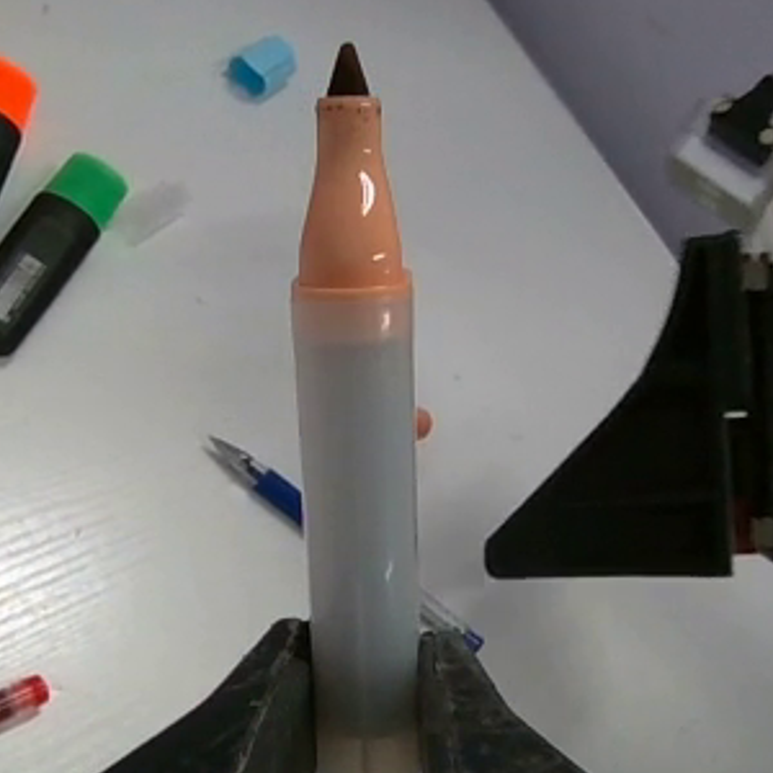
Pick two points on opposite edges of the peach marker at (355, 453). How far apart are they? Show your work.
True size ≈ 1.3 cm
Opposite edges: (303, 455), (414, 452)
Size in pixels = √((414 - 303)² + (455 - 452)²) = 111 px
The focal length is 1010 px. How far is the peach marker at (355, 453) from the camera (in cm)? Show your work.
Distance = focal length · true size / size in pixels = 1010 · 1.3 / 111 = 11.8 cm
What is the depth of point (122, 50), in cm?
47.1
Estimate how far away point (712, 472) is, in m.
0.300
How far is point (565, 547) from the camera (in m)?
0.319
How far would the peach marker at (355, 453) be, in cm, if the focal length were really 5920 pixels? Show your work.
Distance = focal length · true size / size in pixels = 5920 · 1.3 / 111 = 69.3 cm
